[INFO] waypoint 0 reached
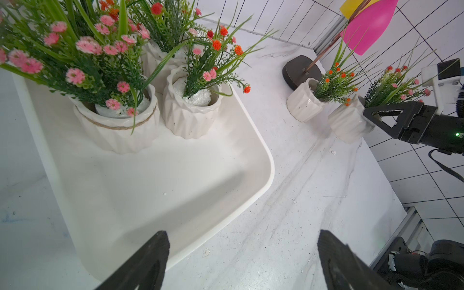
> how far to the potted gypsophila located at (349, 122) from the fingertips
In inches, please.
15.8
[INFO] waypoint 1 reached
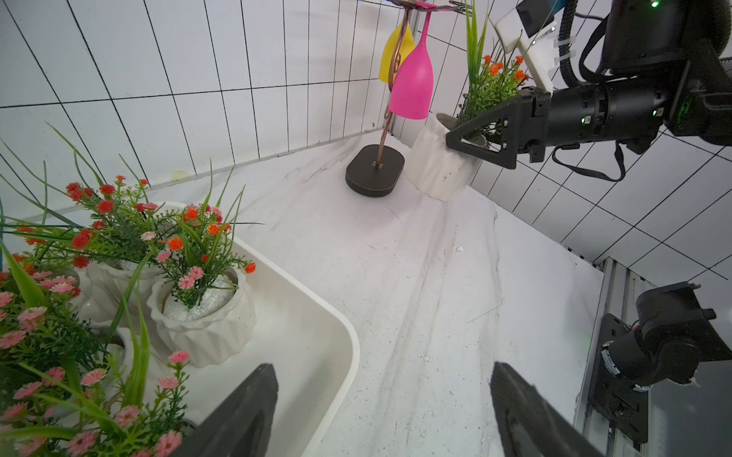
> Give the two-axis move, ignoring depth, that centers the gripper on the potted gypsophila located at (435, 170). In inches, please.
2.8 right / 0.1 up
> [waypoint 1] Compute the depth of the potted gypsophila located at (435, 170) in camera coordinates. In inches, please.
12.8
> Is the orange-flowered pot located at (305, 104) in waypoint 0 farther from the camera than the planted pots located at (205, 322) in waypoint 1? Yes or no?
yes
